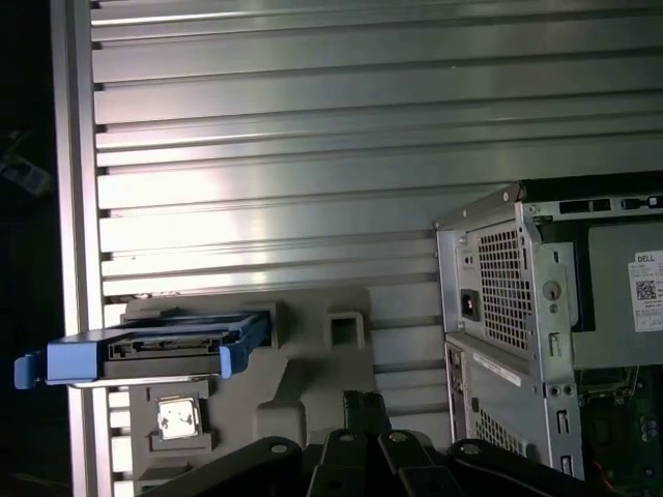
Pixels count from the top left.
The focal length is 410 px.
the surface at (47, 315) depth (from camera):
1187 millimeters
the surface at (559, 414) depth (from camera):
200 millimeters
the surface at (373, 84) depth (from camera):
384 millimeters
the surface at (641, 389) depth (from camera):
356 millimeters
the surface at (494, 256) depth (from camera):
284 millimeters
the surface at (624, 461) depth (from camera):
353 millimeters
